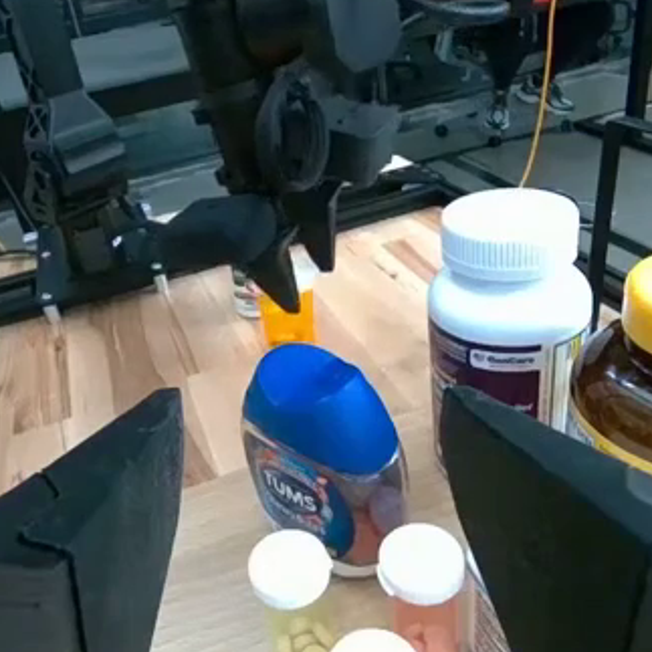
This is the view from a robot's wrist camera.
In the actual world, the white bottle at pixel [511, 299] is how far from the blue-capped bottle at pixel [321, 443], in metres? 0.088 metres
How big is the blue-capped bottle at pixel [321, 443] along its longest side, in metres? 0.094 metres
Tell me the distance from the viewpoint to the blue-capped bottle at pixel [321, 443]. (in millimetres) 231 millimetres
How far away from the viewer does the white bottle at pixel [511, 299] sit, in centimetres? 24.2 centimetres
